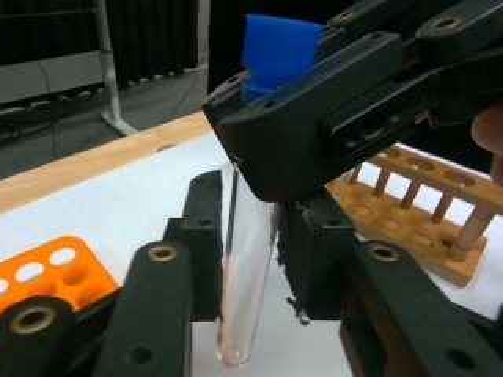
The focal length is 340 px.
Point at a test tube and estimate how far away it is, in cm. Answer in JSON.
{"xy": [253, 214], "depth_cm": 8.5}
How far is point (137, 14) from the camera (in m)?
2.134
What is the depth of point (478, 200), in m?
0.257
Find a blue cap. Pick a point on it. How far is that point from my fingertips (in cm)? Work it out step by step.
Where the fingertips would meet: at (249, 211), depth ≈ 11.4 cm
Blue cap: at (282, 38), depth ≈ 7.7 cm
Forward = object depth - fingertip depth = 7.7 - 11.4 = -3.7 cm
Right of the fingertips ≈ 0.4 cm
Down from the fingertips ≈ -4.1 cm
Distance = √(forward² + right² + down²) = √((-3.7)² + 0.4² + (-4.1)²) = 5.5 cm
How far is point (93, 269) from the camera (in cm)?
23.0
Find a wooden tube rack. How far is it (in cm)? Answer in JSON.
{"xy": [445, 245], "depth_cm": 31.6}
